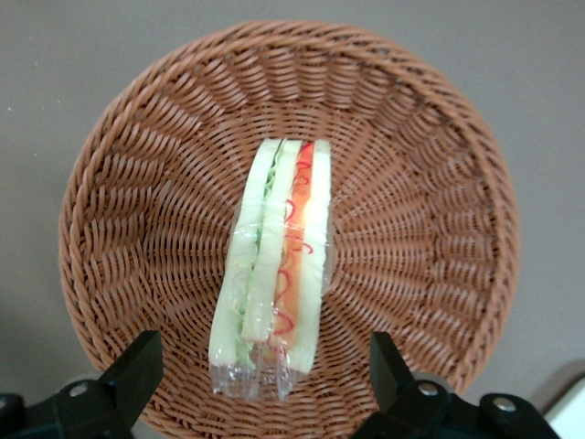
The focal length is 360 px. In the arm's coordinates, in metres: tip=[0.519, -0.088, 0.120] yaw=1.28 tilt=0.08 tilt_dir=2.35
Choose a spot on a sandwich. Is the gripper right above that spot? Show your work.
Sandwich: pixel (275, 265)
Going straight down, the gripper lands at: (268, 337)
Gap right in the image ≈ 0.003 m
Gap up in the image ≈ 0.030 m
Image right, in the arm's axes = (cos(yaw), sin(yaw)) = (cos(1.28), sin(1.28)) = (0.287, 0.958)
Image up, in the arm's axes = (-sin(yaw), cos(yaw)) = (-0.958, 0.287)
Move = gap right × image right + gap up × image up = 0.003 × (0.287, 0.958) + 0.030 × (-0.958, 0.287) = (-0.028, 0.011) m
Goal = tip + move = (0.519, -0.088) + (-0.028, 0.011) = (0.491, -0.077) m
Distance to move = √((-0.028)² + 0.011²) = 0.030 m
Lined up (within 0.02 m)? 0.030 ≥ 0.02, so no
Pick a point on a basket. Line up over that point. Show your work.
Basket: pixel (430, 230)
Going straight down, the gripper lands at: (268, 337)
Gap right in the image ≈ 0.119 m
Gap up in the image ≈ 0.037 m
Image right, in the arm's axes = (cos(yaw), sin(yaw)) = (cos(1.28), sin(1.28)) = (0.287, 0.958)
Image up, in the arm's axes = (-sin(yaw), cos(yaw)) = (-0.958, 0.287)
Move = gap right × image right + gap up × image up = 0.119 × (0.287, 0.958) + 0.037 × (-0.958, 0.287) = (-0.001, 0.125) m
Goal = tip + move = (0.519, -0.088) + (-0.001, 0.125) = (0.518, 0.037) m
Distance to move = √((-0.001)² + 0.125²) = 0.125 m
Lined up already (within 0.02 m)? 0.125 ≥ 0.02, so no
